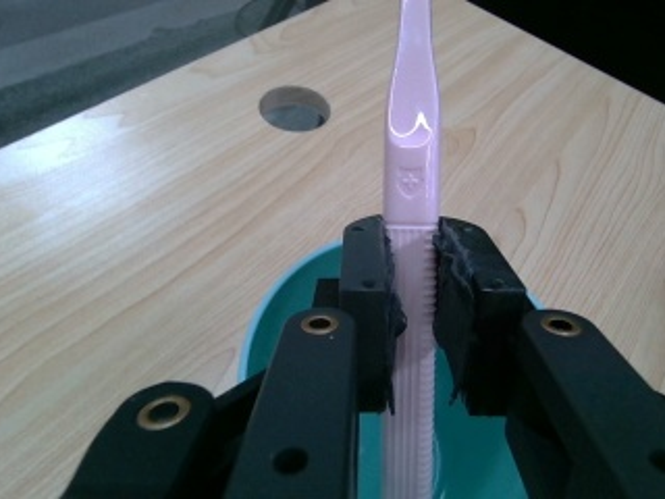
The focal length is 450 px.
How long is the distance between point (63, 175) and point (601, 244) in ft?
1.075

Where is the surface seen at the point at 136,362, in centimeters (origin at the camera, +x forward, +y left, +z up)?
(20.6, 8.7, -5.0)

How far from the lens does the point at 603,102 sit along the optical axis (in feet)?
1.239

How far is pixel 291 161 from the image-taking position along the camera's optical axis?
0.955 feet

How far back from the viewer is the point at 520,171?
311 mm

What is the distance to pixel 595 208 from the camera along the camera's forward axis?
0.298m

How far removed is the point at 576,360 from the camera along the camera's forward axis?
2.43 inches

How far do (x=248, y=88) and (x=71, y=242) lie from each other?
161mm

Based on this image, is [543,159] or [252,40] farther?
[252,40]

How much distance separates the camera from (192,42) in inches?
54.49

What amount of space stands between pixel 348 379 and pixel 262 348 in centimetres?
4.4

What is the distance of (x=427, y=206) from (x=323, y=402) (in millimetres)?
46

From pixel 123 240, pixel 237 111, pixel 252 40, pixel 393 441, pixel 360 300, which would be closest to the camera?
pixel 360 300

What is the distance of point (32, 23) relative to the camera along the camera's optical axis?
1.345 m

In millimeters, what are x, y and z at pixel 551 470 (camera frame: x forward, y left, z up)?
(62, -31, -31)

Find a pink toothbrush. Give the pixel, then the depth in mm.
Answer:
(412,156), 85 mm

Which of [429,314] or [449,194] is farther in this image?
[449,194]

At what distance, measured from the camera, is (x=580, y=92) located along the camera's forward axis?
383mm
